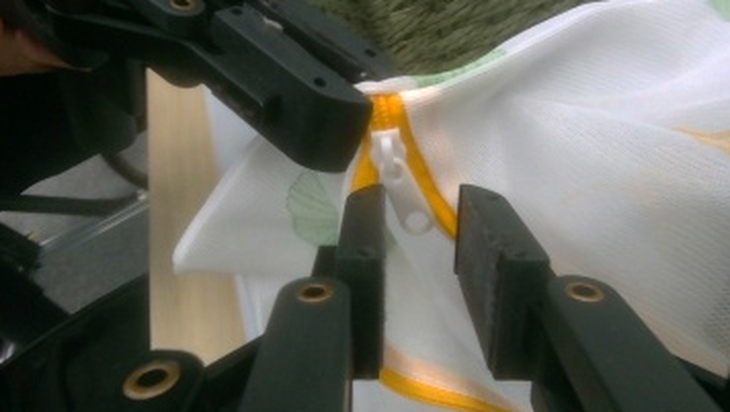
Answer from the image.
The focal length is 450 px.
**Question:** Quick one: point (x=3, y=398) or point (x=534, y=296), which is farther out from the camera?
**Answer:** point (x=3, y=398)

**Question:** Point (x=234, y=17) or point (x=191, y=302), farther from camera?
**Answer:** point (x=191, y=302)

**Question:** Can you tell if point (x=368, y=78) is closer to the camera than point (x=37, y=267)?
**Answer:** yep

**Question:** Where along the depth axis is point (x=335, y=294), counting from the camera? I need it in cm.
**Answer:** about 6.8 centimeters

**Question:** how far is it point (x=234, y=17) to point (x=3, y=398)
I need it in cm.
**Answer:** about 34.0 centimeters

